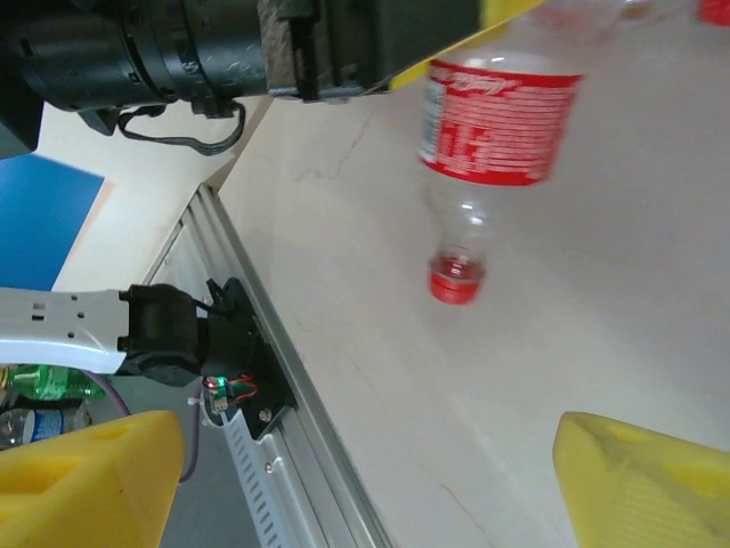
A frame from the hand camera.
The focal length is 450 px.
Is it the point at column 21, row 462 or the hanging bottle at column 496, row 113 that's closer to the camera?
point at column 21, row 462
